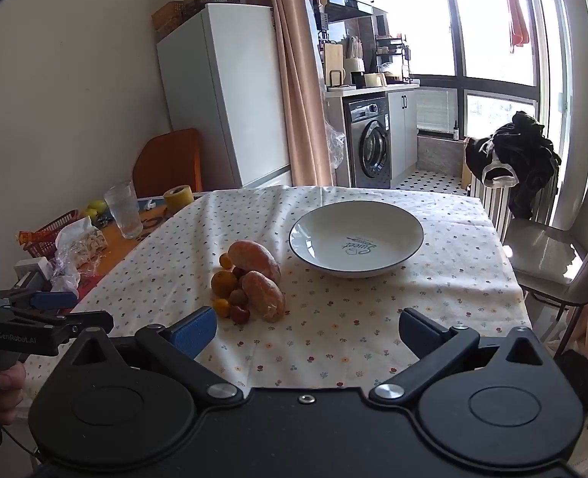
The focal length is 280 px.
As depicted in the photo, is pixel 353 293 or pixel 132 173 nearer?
pixel 353 293

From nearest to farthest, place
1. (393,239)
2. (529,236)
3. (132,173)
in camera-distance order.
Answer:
(393,239), (529,236), (132,173)

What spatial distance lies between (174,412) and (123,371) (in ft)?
0.074

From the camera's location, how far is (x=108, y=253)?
57.5 cm

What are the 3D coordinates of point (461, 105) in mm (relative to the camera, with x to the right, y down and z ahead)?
(1583, -1287, 2157)

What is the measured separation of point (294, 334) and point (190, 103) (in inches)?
49.69

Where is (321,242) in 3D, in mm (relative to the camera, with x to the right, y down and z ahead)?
(46, 5, 466)

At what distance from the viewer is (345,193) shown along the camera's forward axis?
2.091ft

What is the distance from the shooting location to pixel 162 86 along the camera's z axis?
128.5cm

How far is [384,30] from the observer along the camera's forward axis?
224.3 centimetres

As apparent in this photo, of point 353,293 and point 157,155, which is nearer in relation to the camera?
point 353,293

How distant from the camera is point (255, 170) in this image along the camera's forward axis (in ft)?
4.178

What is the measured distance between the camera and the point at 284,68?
1197 mm

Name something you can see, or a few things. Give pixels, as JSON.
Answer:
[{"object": "grey chair", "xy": [554, 256]}, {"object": "red basket", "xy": [50, 233]}]

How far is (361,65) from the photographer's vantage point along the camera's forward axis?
1.965m

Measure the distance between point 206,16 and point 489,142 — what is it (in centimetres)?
132.8

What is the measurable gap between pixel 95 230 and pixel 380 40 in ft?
9.648

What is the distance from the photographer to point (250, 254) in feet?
1.293
